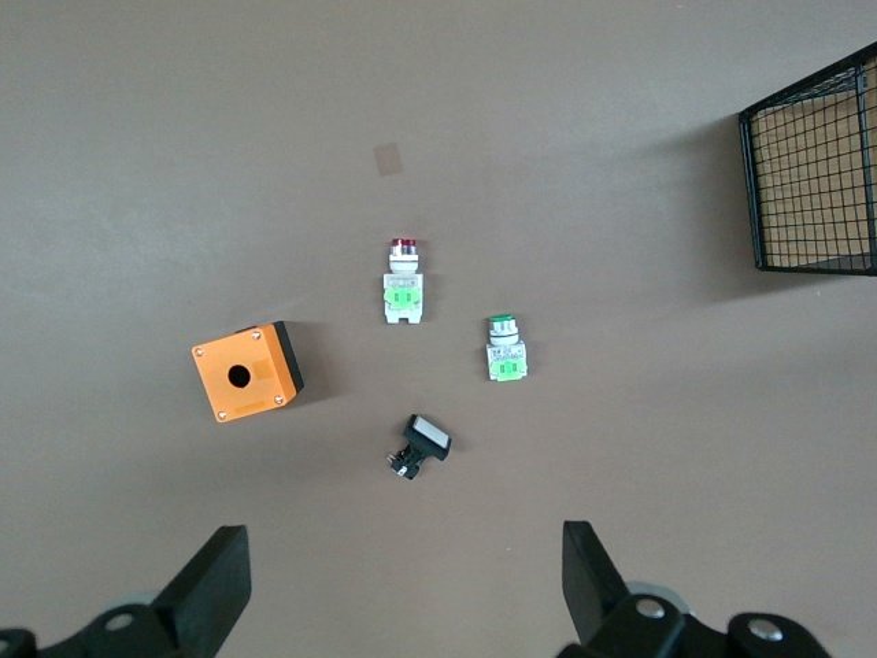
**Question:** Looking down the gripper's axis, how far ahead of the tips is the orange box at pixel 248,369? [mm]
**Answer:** 331 mm

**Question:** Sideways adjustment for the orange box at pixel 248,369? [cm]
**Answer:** left by 17.1 cm

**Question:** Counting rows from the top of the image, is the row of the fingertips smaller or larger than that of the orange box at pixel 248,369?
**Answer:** larger

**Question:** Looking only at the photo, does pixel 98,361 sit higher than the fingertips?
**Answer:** yes

